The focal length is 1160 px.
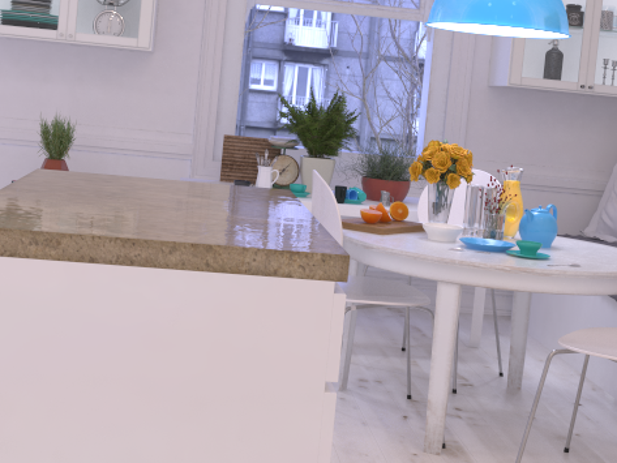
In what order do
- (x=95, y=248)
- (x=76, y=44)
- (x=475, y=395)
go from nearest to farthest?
(x=95, y=248) < (x=475, y=395) < (x=76, y=44)

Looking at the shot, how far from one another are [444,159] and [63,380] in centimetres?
259

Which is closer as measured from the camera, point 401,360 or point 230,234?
point 230,234

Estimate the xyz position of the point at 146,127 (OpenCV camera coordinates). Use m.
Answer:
(-0.85, -0.55, 6.06)

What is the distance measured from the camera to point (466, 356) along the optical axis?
520cm

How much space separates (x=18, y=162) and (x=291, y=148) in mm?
1455

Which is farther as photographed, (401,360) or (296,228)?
(401,360)

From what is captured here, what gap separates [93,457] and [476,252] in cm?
216

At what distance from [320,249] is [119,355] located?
1.21ft

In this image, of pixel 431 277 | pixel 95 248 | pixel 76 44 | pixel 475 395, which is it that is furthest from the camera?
pixel 76 44

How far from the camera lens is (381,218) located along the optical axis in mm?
4241

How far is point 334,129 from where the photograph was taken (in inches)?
219

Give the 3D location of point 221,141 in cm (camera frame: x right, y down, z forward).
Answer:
(-46, -48, 614)

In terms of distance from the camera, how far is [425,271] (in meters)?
3.68

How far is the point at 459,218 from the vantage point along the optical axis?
5.00m

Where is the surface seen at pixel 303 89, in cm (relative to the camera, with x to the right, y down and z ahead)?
(-4, -117, 945)

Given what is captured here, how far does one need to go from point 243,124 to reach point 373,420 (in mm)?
5655

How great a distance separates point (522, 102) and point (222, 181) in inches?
67.6

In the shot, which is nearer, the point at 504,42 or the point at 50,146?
the point at 50,146

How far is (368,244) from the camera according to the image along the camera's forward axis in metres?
3.82

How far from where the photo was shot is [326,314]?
1.91m

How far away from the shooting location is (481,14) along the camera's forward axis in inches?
164

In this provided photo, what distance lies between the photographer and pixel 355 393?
4389 mm
